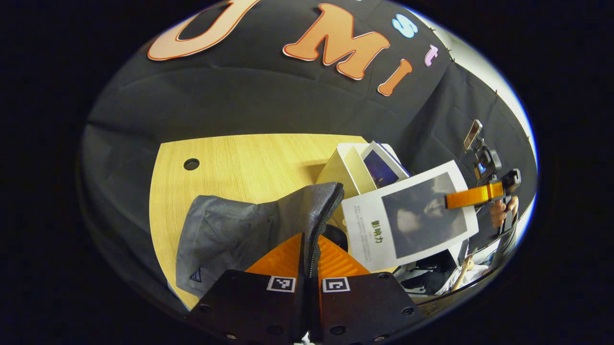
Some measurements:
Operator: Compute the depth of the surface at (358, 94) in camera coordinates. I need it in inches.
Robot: Close to 23.7 inches.
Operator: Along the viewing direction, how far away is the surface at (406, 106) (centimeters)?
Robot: About 80.8 centimeters from the camera.
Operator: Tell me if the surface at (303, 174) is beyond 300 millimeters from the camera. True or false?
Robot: true
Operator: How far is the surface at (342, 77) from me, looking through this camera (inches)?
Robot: Roughly 18.8 inches.
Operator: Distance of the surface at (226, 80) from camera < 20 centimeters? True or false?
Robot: false
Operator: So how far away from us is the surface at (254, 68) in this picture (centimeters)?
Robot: Its depth is about 33.4 centimeters.
